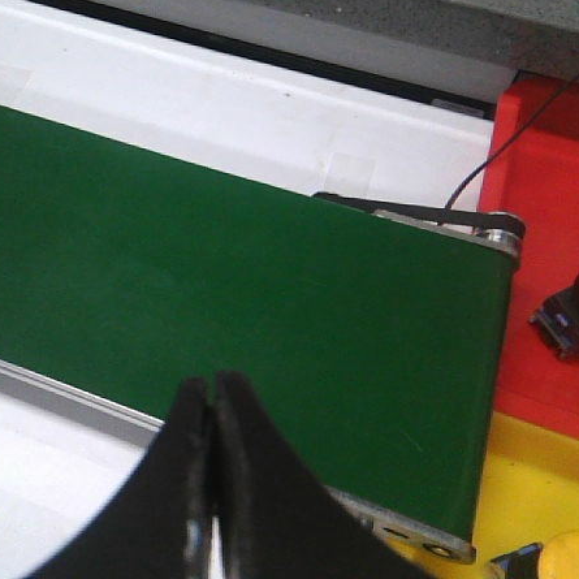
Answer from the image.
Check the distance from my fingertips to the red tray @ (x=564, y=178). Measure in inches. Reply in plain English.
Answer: From the end effector fingertips to the red tray @ (x=564, y=178) it is 16.4 in.
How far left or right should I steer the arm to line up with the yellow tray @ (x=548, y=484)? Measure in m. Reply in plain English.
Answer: The left/right gap between the gripper fingers and the yellow tray @ (x=548, y=484) measures 0.176 m to the right.
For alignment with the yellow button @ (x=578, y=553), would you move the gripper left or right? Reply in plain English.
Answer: The yellow button @ (x=578, y=553) is positioned to the gripper's right.
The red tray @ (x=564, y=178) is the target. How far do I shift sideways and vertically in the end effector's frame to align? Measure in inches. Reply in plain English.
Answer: To center the red tray @ (x=564, y=178) on the tool axis, the gripper moves 9.5 in to the right and 1.5 in down.
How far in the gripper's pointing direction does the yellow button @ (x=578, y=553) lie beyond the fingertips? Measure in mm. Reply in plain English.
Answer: The remaining forward travel before the fingers are even with the yellow button @ (x=578, y=553) is 103 mm.
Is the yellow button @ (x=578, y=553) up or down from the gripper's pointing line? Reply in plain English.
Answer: In the tool frame, pointing straight at the yellow button @ (x=578, y=553) requires the gripper to move down.
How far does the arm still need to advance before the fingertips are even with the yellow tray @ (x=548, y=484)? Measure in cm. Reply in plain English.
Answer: Ignoring sideways offset, the yellow tray @ (x=548, y=484) is ahead of the fingertips along the approach axis by 18.1 cm.
